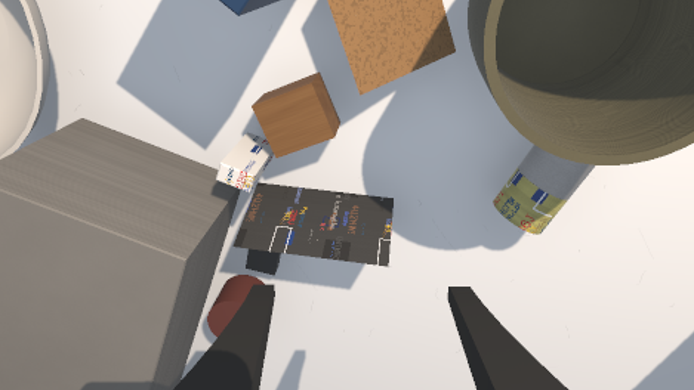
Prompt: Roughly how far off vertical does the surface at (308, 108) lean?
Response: About 90°.

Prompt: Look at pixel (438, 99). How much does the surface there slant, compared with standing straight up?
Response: About 90°.

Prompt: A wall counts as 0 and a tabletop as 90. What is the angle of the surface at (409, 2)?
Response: About 59°.

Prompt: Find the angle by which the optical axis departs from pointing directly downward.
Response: About 26°.

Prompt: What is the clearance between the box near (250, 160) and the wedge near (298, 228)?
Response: About 2 cm.

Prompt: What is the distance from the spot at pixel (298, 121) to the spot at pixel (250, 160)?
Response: About 3 cm.

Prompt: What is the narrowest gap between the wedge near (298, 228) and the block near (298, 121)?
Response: About 3 cm.

